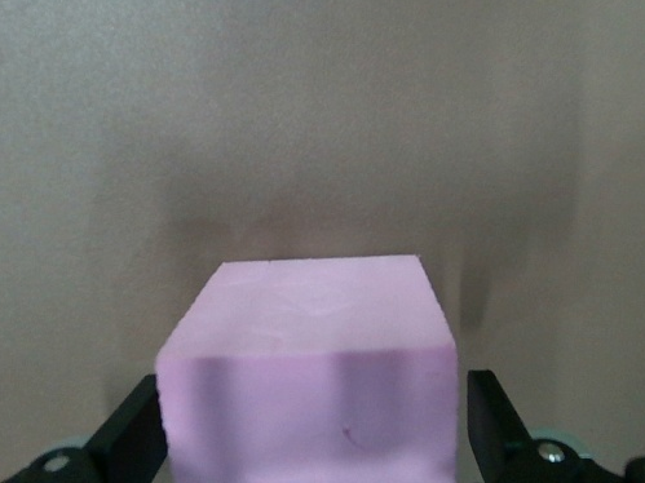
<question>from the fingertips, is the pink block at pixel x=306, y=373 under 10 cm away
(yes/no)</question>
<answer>Yes.</answer>
